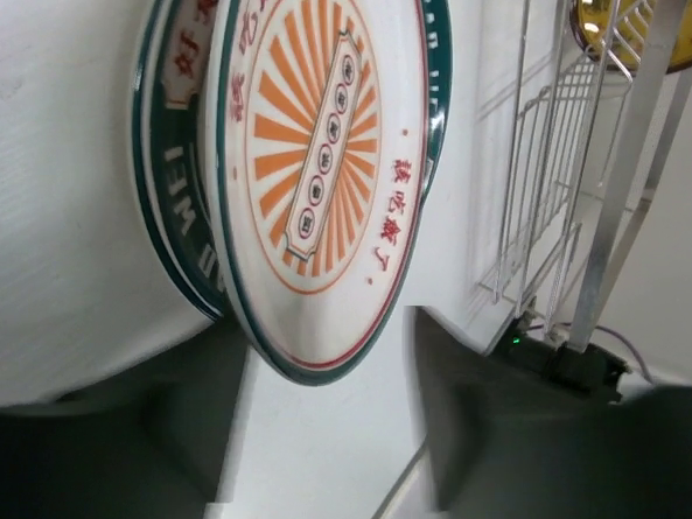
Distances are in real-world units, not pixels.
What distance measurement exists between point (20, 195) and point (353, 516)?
1.305 feet

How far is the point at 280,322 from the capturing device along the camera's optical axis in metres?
0.152

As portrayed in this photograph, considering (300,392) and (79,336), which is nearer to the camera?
(79,336)

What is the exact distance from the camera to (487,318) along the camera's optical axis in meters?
0.566

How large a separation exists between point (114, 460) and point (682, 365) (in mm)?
1061

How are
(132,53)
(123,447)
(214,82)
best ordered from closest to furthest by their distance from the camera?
1. (123,447)
2. (214,82)
3. (132,53)

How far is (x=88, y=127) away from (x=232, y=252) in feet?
0.208

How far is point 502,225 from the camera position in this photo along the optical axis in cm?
48.3

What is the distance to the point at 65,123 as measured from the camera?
0.129m

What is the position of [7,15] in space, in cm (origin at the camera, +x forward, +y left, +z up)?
(11.1, 8.3, 6.0)

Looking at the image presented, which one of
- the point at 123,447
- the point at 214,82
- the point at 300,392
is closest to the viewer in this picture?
the point at 123,447

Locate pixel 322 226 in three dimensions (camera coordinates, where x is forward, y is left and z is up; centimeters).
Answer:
(17.8, 0.9, 1.3)

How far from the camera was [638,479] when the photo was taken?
0.125 ft

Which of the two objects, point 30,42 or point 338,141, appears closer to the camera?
point 30,42

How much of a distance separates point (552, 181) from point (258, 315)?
0.565 meters

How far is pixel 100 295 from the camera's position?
15.3 centimetres

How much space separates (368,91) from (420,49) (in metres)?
0.045

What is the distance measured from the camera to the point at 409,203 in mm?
249

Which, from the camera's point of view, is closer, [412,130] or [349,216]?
[349,216]

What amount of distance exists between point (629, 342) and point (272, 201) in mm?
980

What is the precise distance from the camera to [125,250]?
155 mm

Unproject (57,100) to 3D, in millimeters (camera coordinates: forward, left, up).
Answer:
(125, 79, 44)

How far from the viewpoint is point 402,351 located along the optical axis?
1.246 ft
